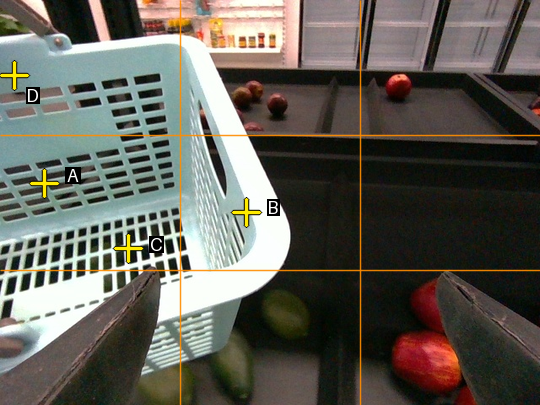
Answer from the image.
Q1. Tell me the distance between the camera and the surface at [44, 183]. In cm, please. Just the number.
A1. 35.9

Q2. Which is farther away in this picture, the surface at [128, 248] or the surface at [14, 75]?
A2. surface at [128, 248]

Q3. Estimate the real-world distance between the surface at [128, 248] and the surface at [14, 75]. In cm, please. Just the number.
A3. 19.7

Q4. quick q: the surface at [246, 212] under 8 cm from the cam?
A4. No.

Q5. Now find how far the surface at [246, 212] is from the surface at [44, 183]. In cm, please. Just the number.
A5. 28.5

